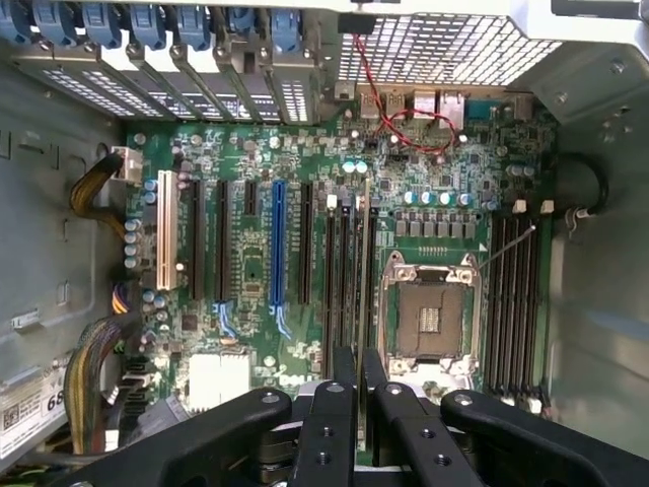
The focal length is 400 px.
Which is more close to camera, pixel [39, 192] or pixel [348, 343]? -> pixel [39, 192]
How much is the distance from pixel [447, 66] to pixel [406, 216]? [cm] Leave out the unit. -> 10.6
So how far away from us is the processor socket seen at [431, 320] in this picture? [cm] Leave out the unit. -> 30.1
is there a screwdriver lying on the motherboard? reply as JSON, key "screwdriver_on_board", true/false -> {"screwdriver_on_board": false}
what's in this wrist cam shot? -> A green motherboard inside an open metal computer case, with cables on the left and black gripper fingers reaching in from the bottom.
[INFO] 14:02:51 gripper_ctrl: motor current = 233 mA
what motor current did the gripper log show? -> The log shows a gripper motor current of 233 mA.
